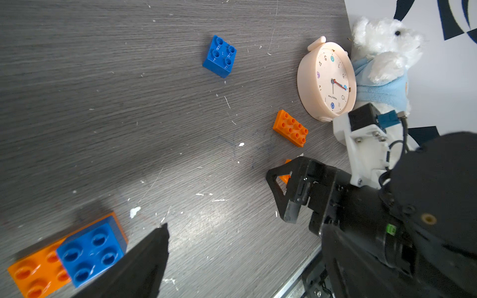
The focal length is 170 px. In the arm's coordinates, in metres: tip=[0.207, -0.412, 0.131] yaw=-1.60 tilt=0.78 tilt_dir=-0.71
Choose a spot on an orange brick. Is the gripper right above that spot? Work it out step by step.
Orange brick: pixel (287, 126)
Where the gripper would land: (189, 200)
Error right in the picture ≈ 0.143 m
Error up in the picture ≈ 0.092 m
Picture right, in the arm's axes = (cos(yaw), sin(yaw)) = (cos(-1.60), sin(-1.60)) = (-0.029, -1.000)
Picture up, in the arm's axes = (-sin(yaw), cos(yaw)) = (1.000, -0.029)
Move = error right · picture right + error up · picture up = 0.143 · (-0.029, -1.000) + 0.092 · (1.000, -0.029) = (0.088, -0.146) m
Target = tip + move = (0.207, -0.412) + (0.088, -0.146) = (0.295, -0.558) m
Length of the move = √(0.088² + (-0.146)²) = 0.170 m
Lined up (within 0.02 m)? 0.170 ≥ 0.02, so no
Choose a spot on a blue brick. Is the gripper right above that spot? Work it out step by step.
Blue brick: pixel (221, 55)
Where the gripper would land: (189, 200)
Error right in the picture ≈ 0.025 m
Error up in the picture ≈ 0.160 m
Picture right, in the arm's axes = (cos(yaw), sin(yaw)) = (cos(-1.60), sin(-1.60)) = (-0.029, -1.000)
Picture up, in the arm's axes = (-sin(yaw), cos(yaw)) = (1.000, -0.029)
Move = error right · picture right + error up · picture up = 0.025 · (-0.029, -1.000) + 0.160 · (1.000, -0.029) = (0.159, -0.030) m
Target = tip + move = (0.207, -0.412) + (0.159, -0.030) = (0.366, -0.442) m
Length of the move = √(0.159² + (-0.030)²) = 0.162 m
Lined up (within 0.02 m)? 0.162 ≥ 0.02, so no
